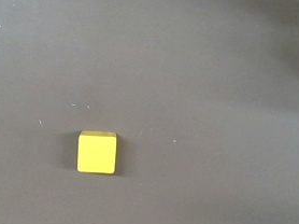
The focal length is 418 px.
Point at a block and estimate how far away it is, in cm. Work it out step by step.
Location: (97, 151)
Edge pixels: (95, 173), (98, 131)
Span in the image = sqrt((98 - 95)^2 + (173 - 131)^2) = 42 px
Real span ≈ 5.6 cm
Depth = focal length * real span / span in the image = 418 * 5.6 / 42 = 55.7 cm
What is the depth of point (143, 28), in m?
0.567
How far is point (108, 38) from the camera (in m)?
0.572
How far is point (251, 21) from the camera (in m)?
0.556
